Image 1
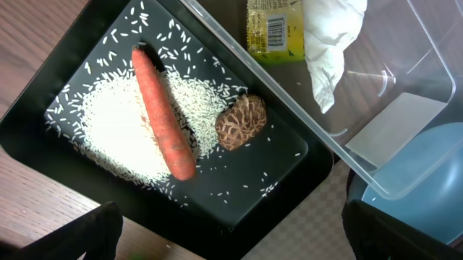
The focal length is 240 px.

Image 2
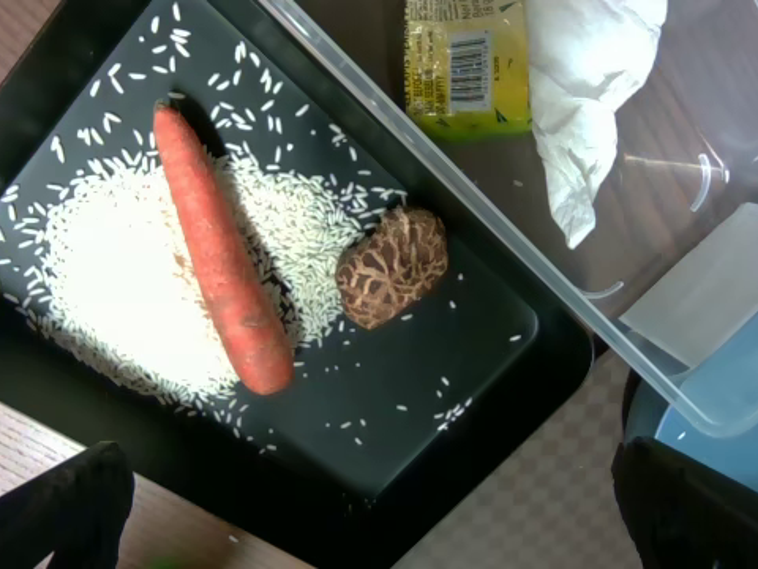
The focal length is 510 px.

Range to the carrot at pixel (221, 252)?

Close to 22.2 cm.

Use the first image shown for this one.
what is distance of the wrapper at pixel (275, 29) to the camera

Roughly 21.0 cm from the viewpoint.

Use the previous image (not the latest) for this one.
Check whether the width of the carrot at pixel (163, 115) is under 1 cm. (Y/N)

N.

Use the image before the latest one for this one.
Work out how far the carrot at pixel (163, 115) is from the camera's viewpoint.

The carrot at pixel (163, 115) sits about 22.2 cm away.

